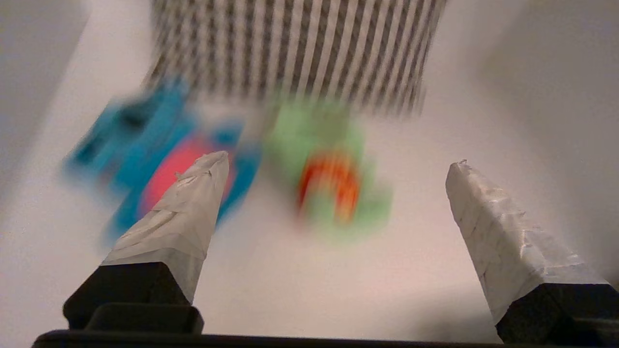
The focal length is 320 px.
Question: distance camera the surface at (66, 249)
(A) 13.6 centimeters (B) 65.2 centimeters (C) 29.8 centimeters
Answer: (C) 29.8 centimeters

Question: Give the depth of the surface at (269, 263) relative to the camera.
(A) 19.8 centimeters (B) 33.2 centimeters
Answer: (B) 33.2 centimeters

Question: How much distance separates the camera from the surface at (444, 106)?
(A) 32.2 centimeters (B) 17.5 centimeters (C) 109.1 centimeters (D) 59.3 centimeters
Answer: (D) 59.3 centimeters

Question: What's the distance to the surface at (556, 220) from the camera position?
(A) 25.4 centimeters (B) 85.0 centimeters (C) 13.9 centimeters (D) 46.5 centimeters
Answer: (D) 46.5 centimeters

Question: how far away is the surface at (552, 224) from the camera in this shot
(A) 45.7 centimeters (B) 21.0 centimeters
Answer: (A) 45.7 centimeters

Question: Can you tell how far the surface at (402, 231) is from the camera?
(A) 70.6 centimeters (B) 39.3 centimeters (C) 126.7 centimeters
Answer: (B) 39.3 centimeters

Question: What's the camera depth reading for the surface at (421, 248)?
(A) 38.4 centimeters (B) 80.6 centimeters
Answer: (A) 38.4 centimeters

